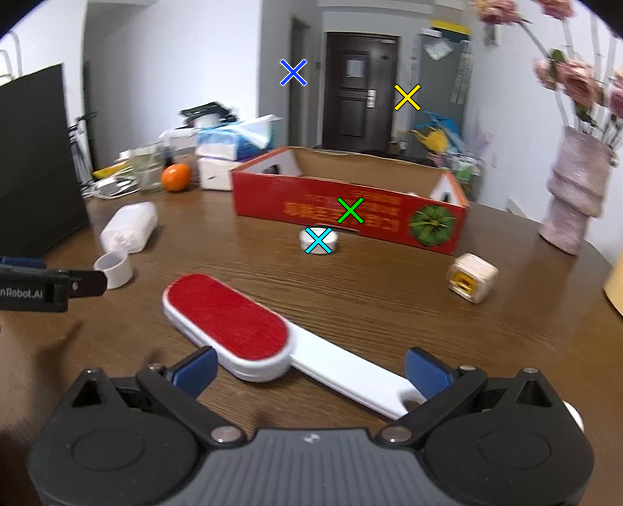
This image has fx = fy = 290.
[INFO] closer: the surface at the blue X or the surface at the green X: the surface at the green X
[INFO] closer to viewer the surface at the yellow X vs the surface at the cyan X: the surface at the cyan X
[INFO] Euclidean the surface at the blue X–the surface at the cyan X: 376cm
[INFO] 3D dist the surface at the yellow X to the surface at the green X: 455cm
